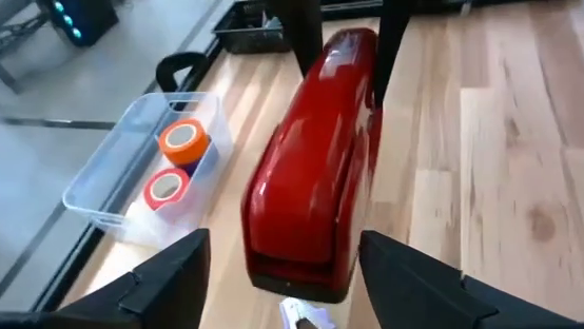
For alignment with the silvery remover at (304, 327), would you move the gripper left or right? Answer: Right.
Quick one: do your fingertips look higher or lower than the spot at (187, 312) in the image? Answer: Higher.
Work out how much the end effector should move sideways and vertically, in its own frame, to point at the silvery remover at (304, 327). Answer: Right: 3.0 cm, then down: 16.1 cm.
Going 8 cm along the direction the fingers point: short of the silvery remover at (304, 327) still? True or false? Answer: True.
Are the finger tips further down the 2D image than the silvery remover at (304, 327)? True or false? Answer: False.
